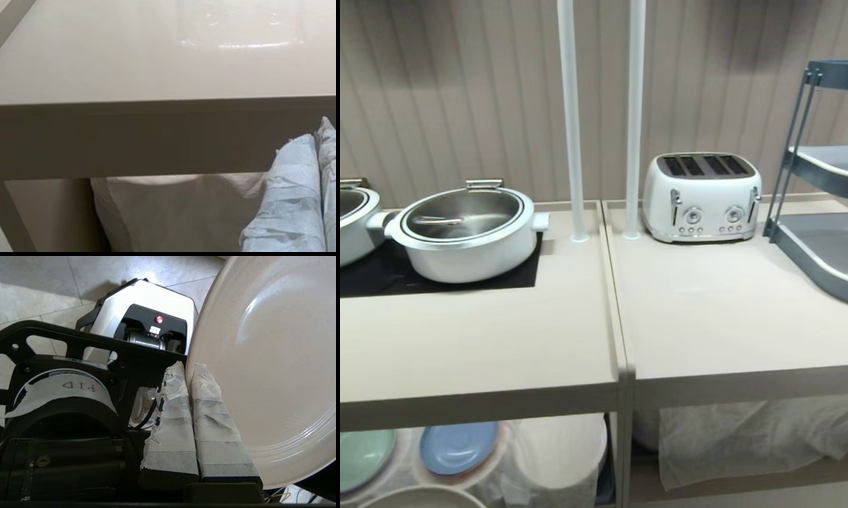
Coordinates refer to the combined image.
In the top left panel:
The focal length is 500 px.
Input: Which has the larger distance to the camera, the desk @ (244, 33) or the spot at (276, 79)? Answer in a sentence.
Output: Of the two, the desk @ (244, 33) and the spot at (276, 79), the farther is the desk @ (244, 33).
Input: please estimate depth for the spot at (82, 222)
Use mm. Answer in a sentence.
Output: Along the camera's viewing axis, the spot at (82, 222) is 813 millimeters out.
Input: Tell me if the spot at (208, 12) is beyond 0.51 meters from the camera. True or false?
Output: true
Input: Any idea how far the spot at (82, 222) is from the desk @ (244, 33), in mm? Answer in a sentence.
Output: The distance separating the spot at (82, 222) and the desk @ (244, 33) is roughly 412 millimeters.
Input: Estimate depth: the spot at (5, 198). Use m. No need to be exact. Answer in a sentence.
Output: The camera sees the spot at (5, 198) at a depth of 0.61 meters.
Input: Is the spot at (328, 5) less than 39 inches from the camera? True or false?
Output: true
